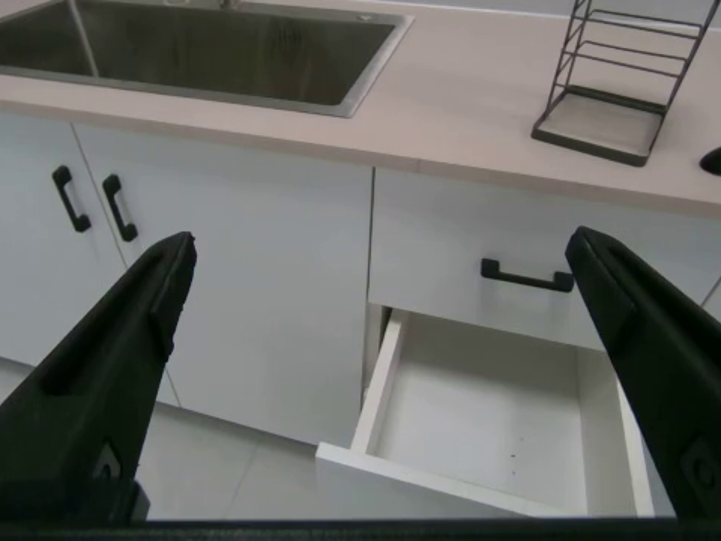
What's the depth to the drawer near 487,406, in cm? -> 76.2 cm.
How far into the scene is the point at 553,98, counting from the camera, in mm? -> 626 mm.
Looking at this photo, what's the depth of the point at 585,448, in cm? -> 71.0 cm.
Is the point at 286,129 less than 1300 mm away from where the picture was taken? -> Yes.
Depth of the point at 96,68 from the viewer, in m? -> 1.004 m.
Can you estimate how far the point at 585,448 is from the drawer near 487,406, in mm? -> 145 mm.
